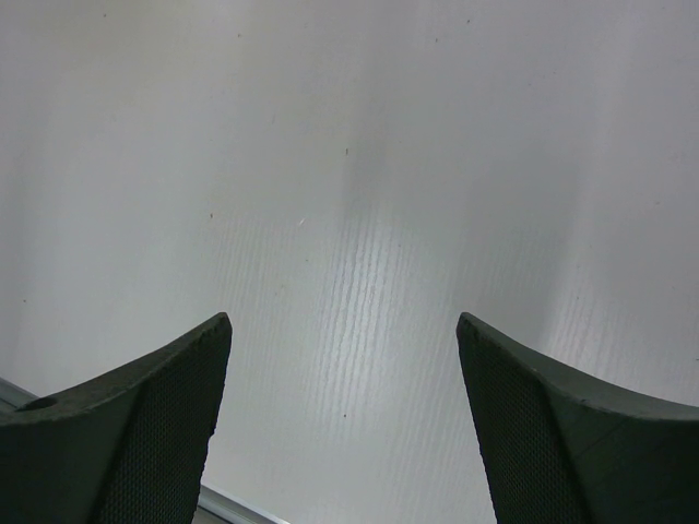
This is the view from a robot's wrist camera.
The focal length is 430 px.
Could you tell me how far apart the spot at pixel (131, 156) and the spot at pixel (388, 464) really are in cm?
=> 31.8 centimetres
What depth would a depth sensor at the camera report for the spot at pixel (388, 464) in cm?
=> 27.6 centimetres
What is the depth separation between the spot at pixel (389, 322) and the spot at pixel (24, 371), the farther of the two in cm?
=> 14.5 centimetres
